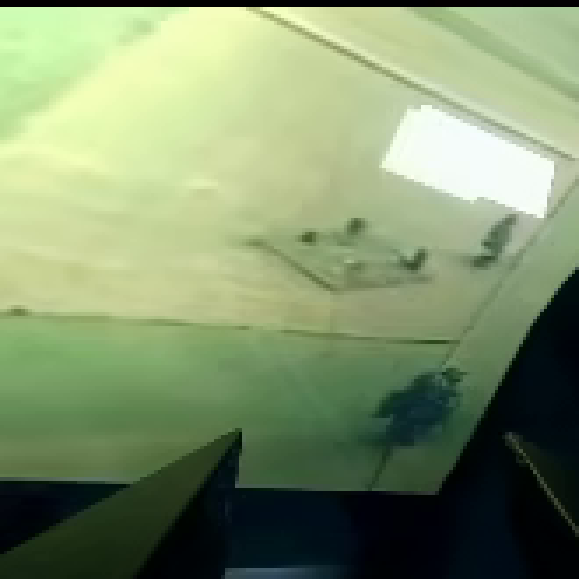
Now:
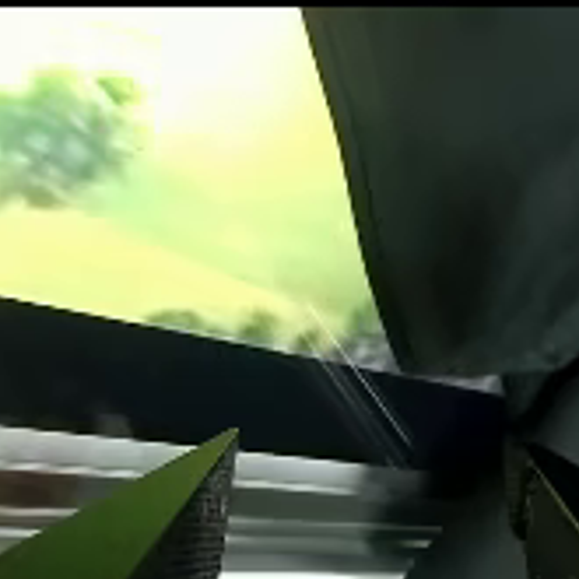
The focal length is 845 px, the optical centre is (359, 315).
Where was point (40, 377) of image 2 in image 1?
[32, 527]
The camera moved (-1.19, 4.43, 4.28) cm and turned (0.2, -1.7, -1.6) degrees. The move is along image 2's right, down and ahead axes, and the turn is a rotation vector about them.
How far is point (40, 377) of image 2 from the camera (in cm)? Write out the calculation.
Same point in image 1: (32, 527)
Lens distortion: small
With the camera's turn undone = (32, 527) rotated by (-0.2, 1.7, 1.6) degrees = (54, 519)
Disparity in y = 519 − 377 = 142 px
Pixels from centre = 519 − 315 = 204 px
Depth = (focal length × move down − pixels from centre × move ahead) / disparity = (845 × 4.43 − 204 × 4.28) / 142 = (3743.35 − 873.12) / 142 = 2870.23 / 142 = 20.2 cm
